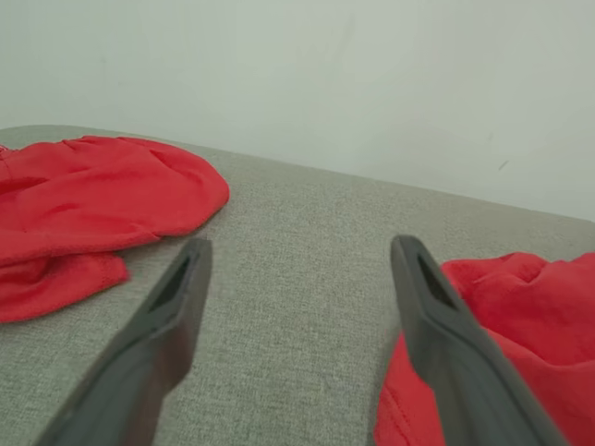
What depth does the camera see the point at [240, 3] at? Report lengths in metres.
Measured from the camera, the point at [240, 3] is 0.550 metres away.
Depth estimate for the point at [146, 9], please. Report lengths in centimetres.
Seen from the camera, the point at [146, 9] lies at a depth of 55.8 centimetres.
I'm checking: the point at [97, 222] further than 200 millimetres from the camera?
yes
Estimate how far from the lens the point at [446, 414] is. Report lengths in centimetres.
The point at [446, 414] has a depth from the camera of 7.5 centimetres.
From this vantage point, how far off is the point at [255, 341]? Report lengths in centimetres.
The point at [255, 341] sits 22.9 centimetres from the camera.
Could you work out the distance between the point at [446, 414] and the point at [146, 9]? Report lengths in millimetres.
The vector from the point at [446, 414] to the point at [146, 9] has a length of 610 millimetres.
